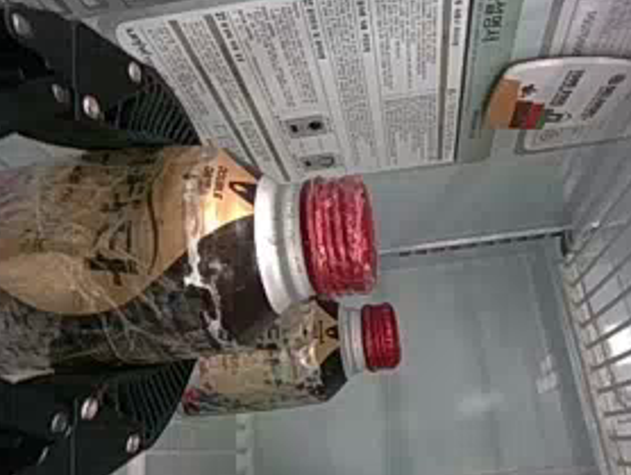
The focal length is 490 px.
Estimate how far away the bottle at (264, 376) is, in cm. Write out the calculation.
Physical size: about 12.7 cm
Endpoints: (187, 414), (393, 314)
Apparent size = sqrt((393 - 187)^2 + (414 - 314)^2) = 229 px
Depth = focal length * physical size / apparent size = 490 * 12.7 / 229 = 27.2 cm
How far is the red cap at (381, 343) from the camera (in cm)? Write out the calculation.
Physical size: about 3.4 cm
Endpoints: (378, 306), (384, 370)
Apparent size = sqrt((384 - 378)^2 + (370 - 306)^2) = 64 px
Depth = focal length * physical size / apparent size = 490 * 3.4 / 64 = 26.0 cm
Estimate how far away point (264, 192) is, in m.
0.14
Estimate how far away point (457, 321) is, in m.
0.43
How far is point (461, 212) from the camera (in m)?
0.36
